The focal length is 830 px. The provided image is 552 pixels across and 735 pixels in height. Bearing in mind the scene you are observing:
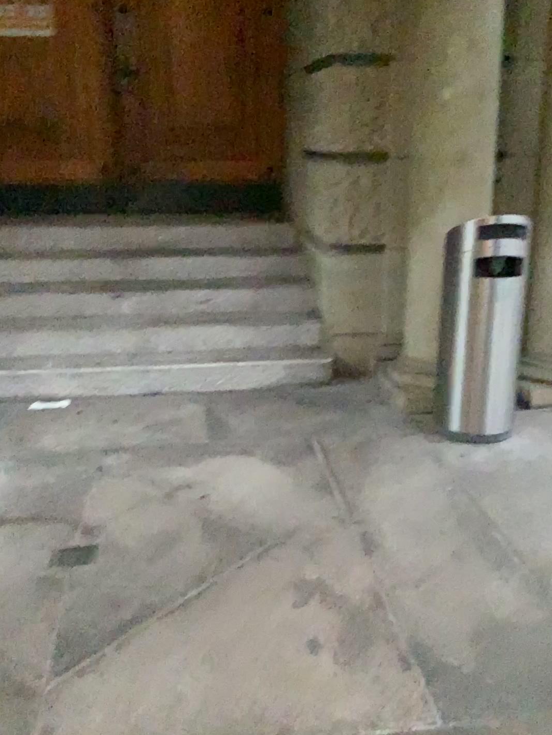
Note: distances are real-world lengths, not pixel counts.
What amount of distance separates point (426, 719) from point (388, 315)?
2.74m

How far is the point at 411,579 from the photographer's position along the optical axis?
107 inches

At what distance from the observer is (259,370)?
4685 mm

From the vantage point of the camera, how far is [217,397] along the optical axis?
4.49m

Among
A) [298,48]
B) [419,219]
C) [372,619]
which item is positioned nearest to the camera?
[372,619]

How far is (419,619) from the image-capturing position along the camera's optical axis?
2493 millimetres

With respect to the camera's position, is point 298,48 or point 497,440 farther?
point 298,48

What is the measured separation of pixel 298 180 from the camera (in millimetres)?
4959

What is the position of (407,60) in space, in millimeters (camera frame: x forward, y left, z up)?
(3912, -634, 1484)

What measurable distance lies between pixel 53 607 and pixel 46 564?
0.28 meters

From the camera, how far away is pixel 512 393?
4.35 m

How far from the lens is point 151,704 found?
215 centimetres

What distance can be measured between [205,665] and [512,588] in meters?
1.03

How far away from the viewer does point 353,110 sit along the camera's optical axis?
4444 mm

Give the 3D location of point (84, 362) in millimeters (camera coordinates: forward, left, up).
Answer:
(4632, 1061, 27)

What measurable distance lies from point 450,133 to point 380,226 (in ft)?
2.32

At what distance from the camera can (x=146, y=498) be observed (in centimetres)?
334

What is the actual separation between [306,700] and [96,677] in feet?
1.88

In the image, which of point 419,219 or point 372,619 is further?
point 419,219

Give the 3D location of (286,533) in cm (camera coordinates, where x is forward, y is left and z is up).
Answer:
(304, -4, -61)

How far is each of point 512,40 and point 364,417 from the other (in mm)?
2062

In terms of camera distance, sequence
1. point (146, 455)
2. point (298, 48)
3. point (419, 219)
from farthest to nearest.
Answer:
point (298, 48), point (419, 219), point (146, 455)
